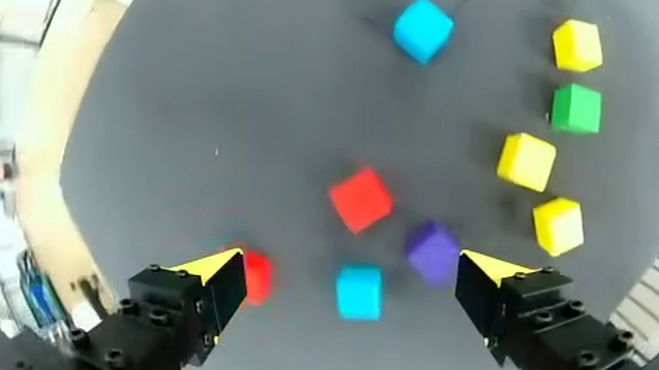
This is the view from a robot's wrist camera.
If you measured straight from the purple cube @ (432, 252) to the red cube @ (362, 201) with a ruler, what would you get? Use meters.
0.059 meters
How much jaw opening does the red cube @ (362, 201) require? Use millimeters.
37 millimeters
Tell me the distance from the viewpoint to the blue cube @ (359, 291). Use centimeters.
17.8 centimeters
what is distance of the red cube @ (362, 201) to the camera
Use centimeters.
19.3 centimeters
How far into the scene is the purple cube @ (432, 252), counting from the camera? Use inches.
7.2 inches
